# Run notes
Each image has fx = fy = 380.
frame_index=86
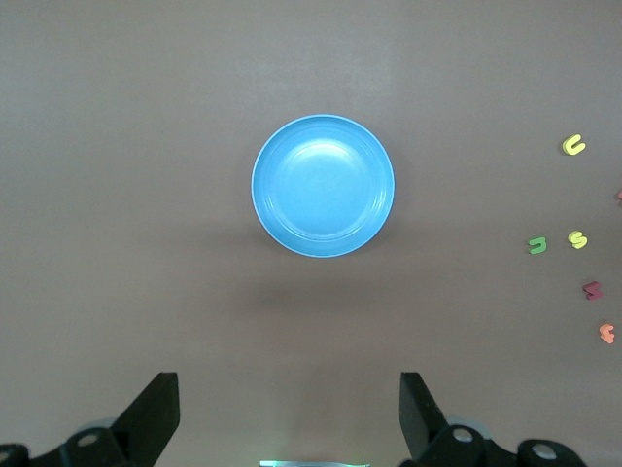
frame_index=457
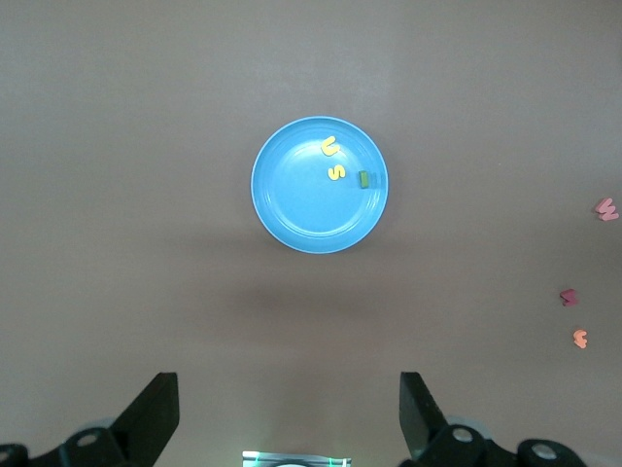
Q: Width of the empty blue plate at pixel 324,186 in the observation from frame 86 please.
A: Width-wise, the empty blue plate at pixel 324,186 in the observation from frame 86 comes in at 0.198 metres.
